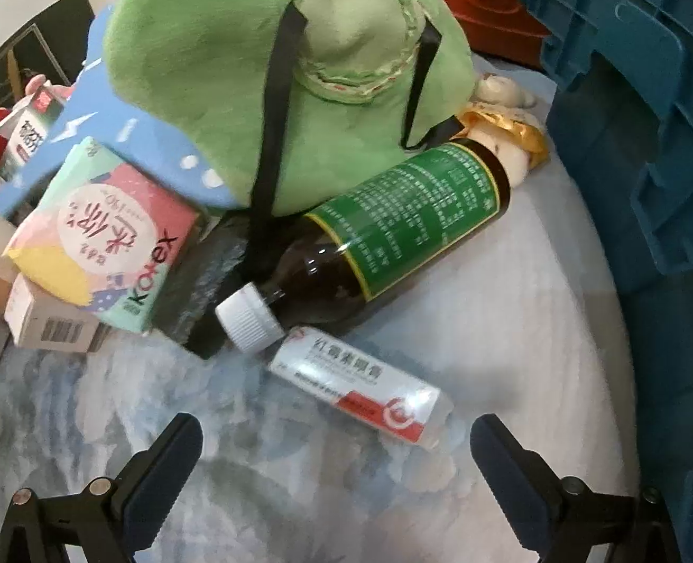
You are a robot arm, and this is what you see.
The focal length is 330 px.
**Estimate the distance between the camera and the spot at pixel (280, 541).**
11.4 centimetres

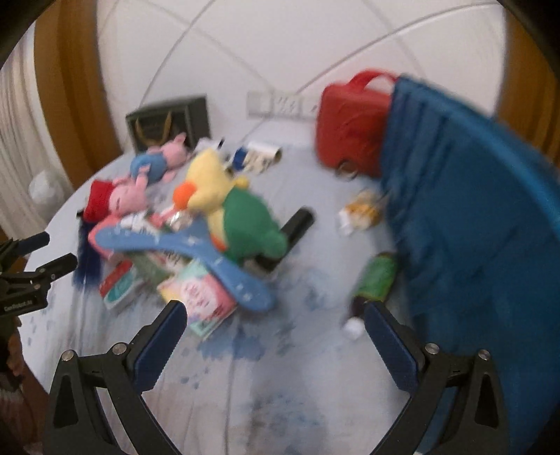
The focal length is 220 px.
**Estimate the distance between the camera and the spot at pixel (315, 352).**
26.3 centimetres

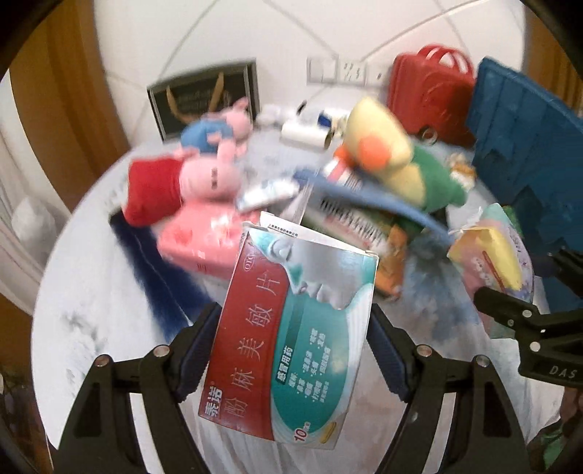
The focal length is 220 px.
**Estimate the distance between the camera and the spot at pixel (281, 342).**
9.3 centimetres

